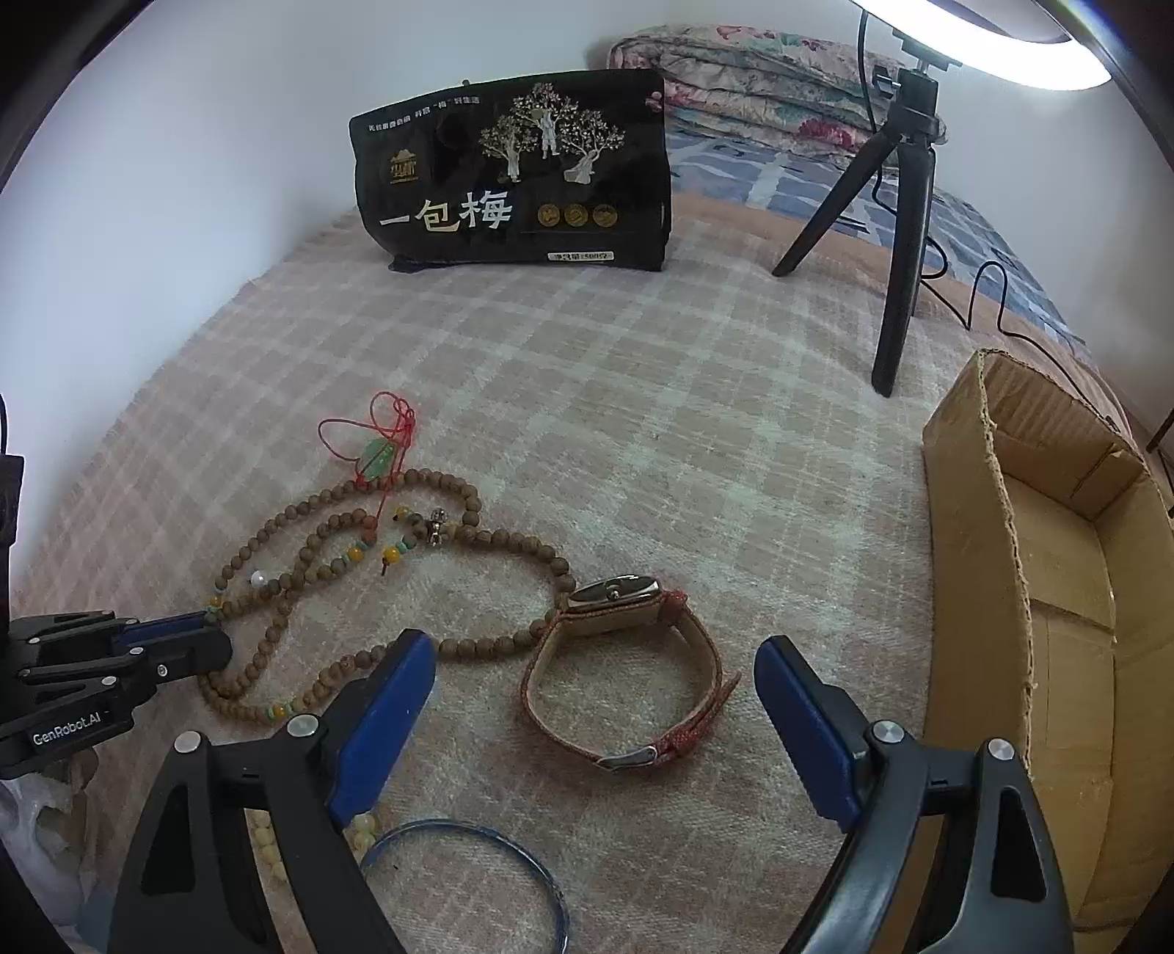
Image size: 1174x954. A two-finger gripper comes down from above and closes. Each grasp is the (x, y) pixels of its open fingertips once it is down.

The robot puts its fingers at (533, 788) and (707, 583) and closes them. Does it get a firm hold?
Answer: Yes

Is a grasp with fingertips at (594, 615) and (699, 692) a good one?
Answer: No

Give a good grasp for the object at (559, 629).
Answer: [[498, 657], [768, 696]]

